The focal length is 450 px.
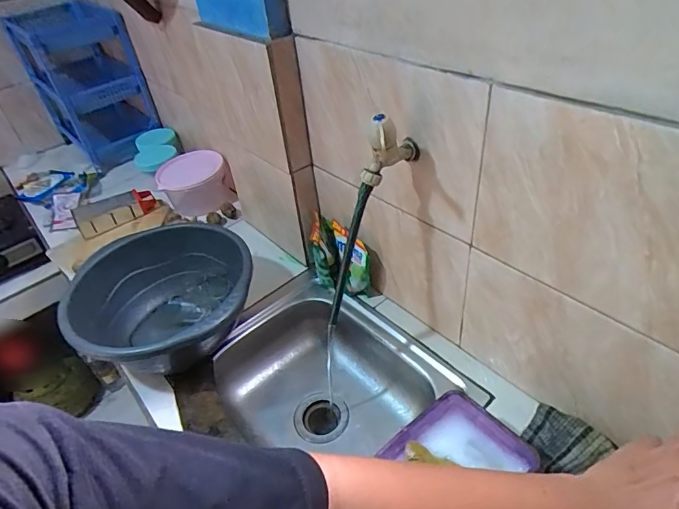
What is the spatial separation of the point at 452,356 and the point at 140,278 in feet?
2.360

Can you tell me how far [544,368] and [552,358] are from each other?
0.032m

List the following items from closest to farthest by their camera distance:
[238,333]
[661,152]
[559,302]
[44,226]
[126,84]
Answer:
[661,152] → [559,302] → [238,333] → [44,226] → [126,84]

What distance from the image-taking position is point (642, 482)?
1.334 feet

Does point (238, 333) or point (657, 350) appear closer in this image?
point (657, 350)

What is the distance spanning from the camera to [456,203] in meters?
0.689

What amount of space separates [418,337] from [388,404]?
15.2cm

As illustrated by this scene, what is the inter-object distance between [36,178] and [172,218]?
2.302 feet

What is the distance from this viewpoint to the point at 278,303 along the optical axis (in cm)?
101.9

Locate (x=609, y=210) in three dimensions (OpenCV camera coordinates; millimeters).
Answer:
(300, -49, 503)

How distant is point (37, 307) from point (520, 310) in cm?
142.4

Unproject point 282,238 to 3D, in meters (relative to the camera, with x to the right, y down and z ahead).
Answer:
(-0.162, -0.045, 1.287)

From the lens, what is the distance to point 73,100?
1607 millimetres

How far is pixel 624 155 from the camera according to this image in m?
0.462

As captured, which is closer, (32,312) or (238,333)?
(238,333)

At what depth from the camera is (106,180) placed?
1.573 meters

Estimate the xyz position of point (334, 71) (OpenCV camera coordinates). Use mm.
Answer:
(-8, -303, 750)

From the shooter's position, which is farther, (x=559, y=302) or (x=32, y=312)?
(x=32, y=312)

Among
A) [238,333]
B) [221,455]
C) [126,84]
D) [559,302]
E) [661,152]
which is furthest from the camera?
[126,84]

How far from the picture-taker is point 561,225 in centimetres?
55.9

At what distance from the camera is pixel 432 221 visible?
0.755 metres

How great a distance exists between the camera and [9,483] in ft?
0.691

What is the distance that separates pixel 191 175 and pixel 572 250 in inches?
41.34
